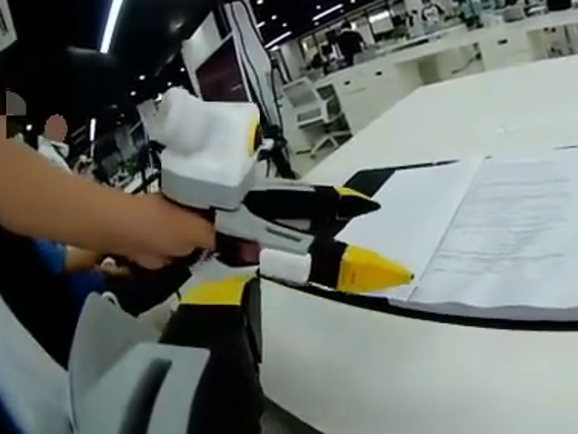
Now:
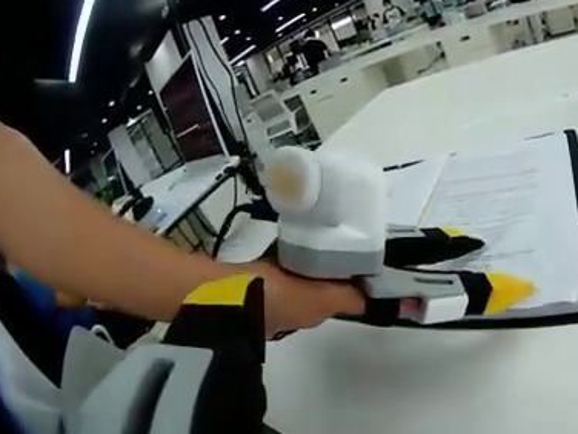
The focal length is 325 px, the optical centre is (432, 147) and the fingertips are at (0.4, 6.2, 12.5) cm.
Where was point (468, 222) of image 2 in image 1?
[500, 224]
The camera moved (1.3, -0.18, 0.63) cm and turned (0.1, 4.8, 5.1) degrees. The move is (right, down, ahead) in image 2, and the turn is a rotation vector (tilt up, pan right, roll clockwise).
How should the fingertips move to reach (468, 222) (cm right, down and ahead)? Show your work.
Match in image 1: (500, 224)
Lens distortion: too large to triangulate
Estimated depth ~ 35.0 cm
Right of the camera ~ 3.9 cm
Down from the camera ~ 8.3 cm
From the fingertips = (right, down, depth) - fingertips = (3.9, 8.3, 35.0) - (0.4, 6.2, 12.5) = (3.5, 2.1, 22.5) cm
Is that point where the fingertips would close? no
